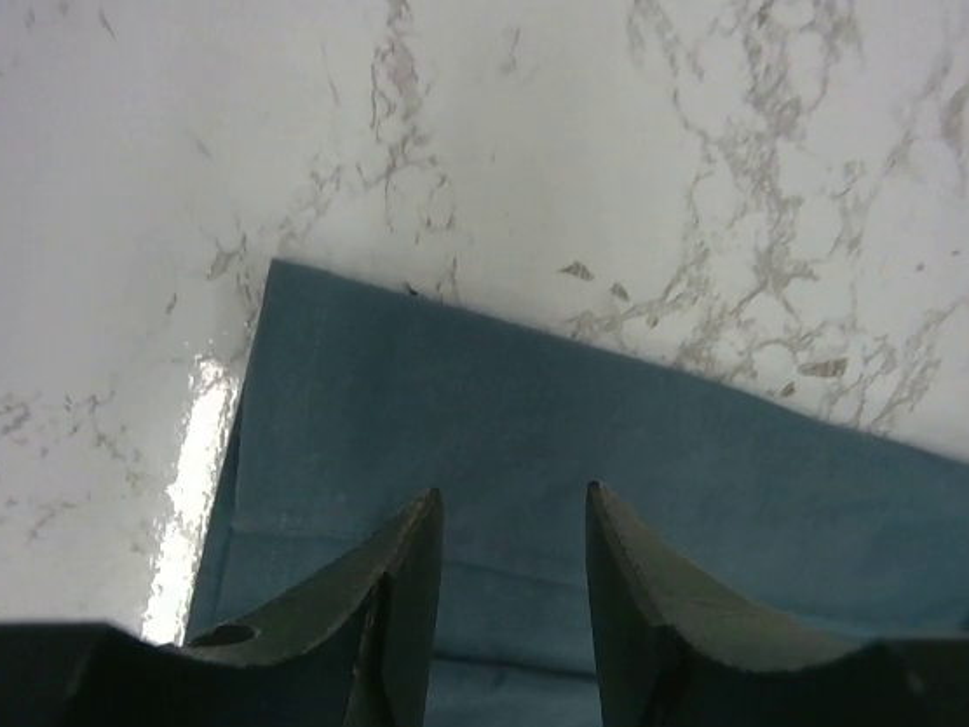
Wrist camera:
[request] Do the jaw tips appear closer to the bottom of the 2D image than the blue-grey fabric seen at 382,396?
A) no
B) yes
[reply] B
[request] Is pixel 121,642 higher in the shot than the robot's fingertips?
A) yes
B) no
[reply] B
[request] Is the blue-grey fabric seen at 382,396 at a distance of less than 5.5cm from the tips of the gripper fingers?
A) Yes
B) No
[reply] B
